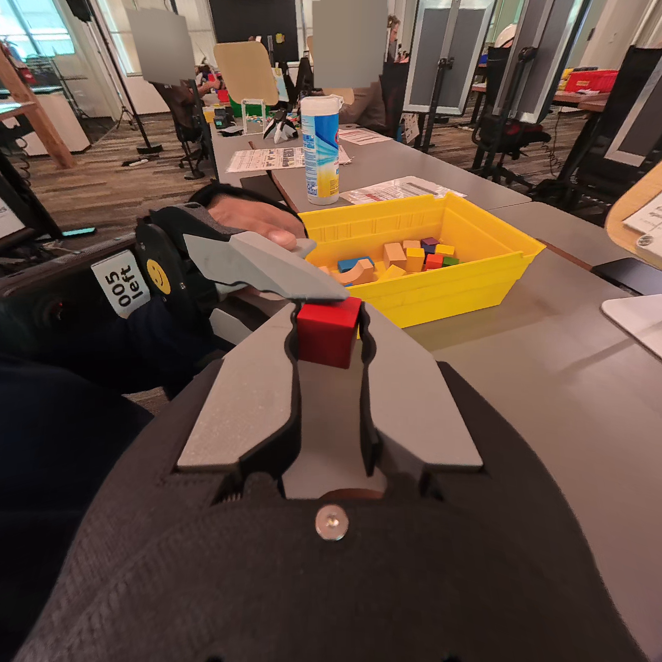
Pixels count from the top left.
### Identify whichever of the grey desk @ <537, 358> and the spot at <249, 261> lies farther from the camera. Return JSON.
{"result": "grey desk @ <537, 358>"}

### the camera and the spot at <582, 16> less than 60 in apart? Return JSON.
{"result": true}

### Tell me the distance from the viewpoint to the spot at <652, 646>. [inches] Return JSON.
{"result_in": 7.2}

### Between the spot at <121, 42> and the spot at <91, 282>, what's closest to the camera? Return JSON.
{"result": "spot at <91, 282>"}

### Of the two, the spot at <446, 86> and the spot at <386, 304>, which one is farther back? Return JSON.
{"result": "spot at <446, 86>"}

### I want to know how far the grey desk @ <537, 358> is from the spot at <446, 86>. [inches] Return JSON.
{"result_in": 48.4}

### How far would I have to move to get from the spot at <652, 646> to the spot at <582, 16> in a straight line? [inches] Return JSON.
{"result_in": 45.6}

